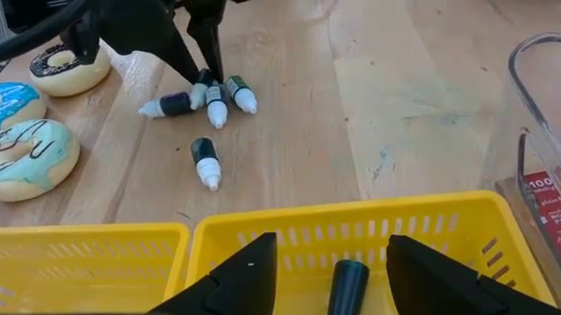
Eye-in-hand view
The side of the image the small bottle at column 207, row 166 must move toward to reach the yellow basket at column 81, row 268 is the left.
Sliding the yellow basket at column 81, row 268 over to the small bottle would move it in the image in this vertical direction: up.
